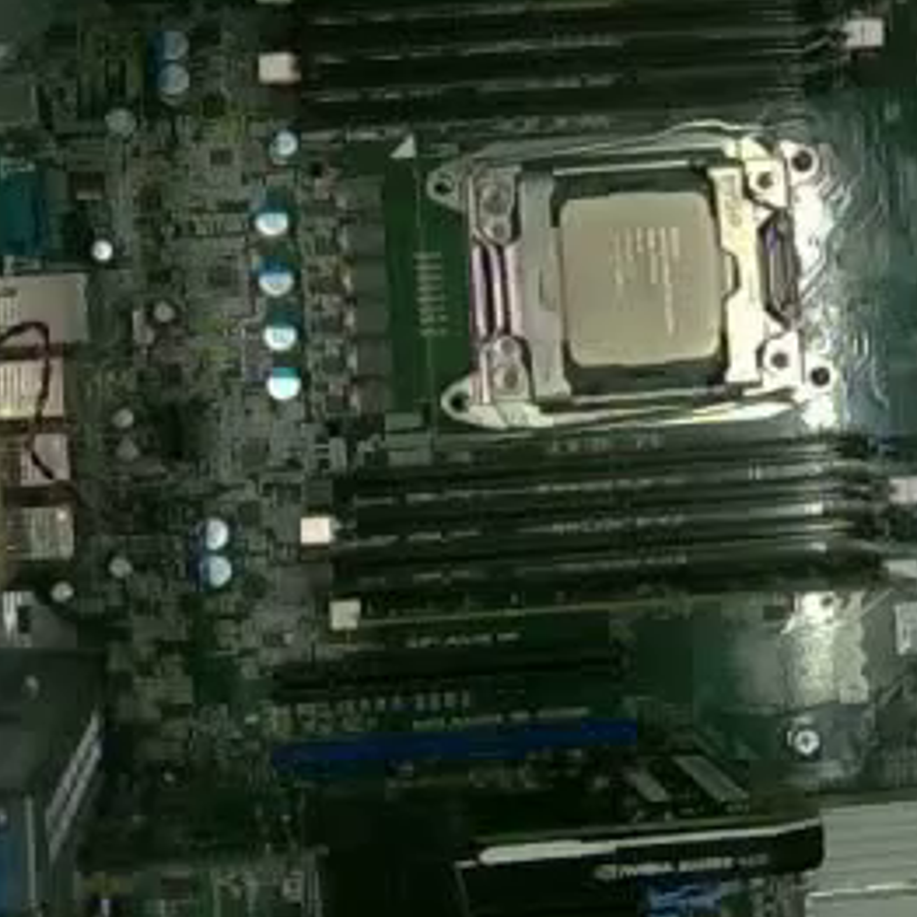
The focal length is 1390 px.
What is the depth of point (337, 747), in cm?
35.1
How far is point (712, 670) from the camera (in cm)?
35.6
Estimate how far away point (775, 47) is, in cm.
35.9
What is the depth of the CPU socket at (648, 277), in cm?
35.8
